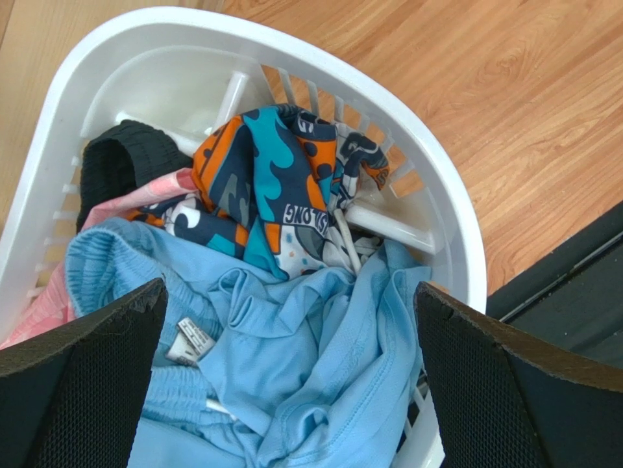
Prompt: If I'm looking through this camera, how far away is the basket @ (162,30) in centimeters?
Response: 28.0

Prompt: Depth of the fabric @ (290,293) from the viewer in centimeters?
Response: 32.4

Prompt: Of the spot at pixel (561,340) and the spot at pixel (154,423), which sits deeper in the scene?
Response: spot at pixel (561,340)

Prompt: Estimate the distance between the camera and the pink garment @ (133,199). (in centimeters)
Response: 31.0

Prompt: I want to know how far the shorts @ (309,361) is from the camera. (in centimeters)
Response: 33.2

Prompt: Distance of the spot at pixel (548,249) from camera < 30 cm?
Response: no

Prompt: Say the depth of the spot at pixel (243,249). (in centimeters)
Response: 32.3

Prompt: Measure the straight-line distance from the fabric @ (290,293) to the basket @ (162,30). (in centimeters)
Response: 20.7

